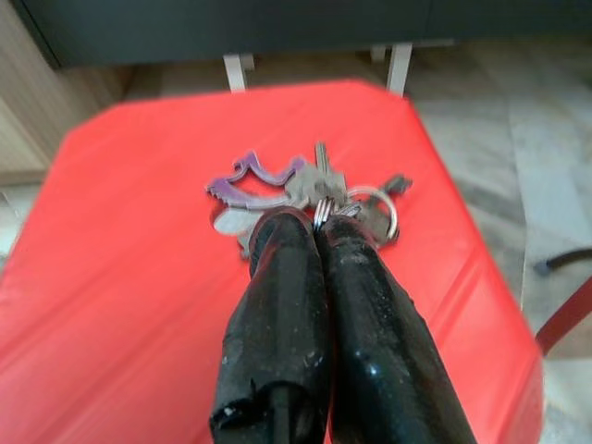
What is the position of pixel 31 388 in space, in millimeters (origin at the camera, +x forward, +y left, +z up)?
(158, 112, -74)

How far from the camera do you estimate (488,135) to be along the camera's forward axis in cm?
89.0

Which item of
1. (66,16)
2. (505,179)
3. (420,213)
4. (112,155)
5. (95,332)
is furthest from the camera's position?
(505,179)

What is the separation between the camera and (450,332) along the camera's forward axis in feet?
0.529

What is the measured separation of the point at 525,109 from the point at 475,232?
3.067 ft

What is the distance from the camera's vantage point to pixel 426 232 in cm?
19.6

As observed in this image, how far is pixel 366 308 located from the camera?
0.059m

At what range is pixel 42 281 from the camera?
19.1cm

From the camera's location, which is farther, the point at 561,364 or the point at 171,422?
the point at 561,364

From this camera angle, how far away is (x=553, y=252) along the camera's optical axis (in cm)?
69.5

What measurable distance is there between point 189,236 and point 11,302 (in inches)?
3.62

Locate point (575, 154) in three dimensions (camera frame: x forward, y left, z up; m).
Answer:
(0.844, -0.653, 0.142)

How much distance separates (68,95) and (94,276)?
0.803 metres

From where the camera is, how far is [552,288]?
648 mm

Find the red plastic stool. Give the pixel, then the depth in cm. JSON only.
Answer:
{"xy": [129, 241], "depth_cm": 20.3}

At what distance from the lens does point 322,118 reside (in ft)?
0.871

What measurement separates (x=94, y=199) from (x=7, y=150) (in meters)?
0.667

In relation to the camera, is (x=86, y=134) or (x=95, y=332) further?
(x=86, y=134)
